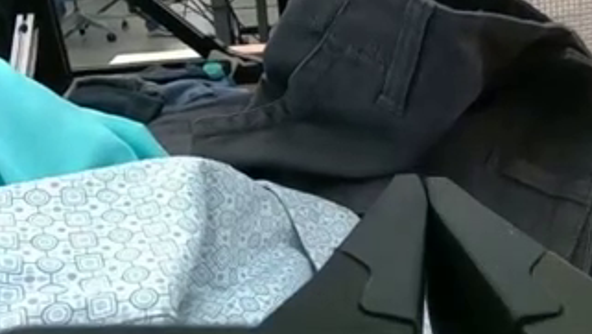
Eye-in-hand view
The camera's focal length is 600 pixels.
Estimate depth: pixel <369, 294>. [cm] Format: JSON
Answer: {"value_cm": 6.5}
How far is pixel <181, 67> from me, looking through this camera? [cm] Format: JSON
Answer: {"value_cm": 86.4}
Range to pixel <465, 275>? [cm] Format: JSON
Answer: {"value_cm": 7.6}
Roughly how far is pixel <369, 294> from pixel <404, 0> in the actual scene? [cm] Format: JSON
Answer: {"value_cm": 28.2}
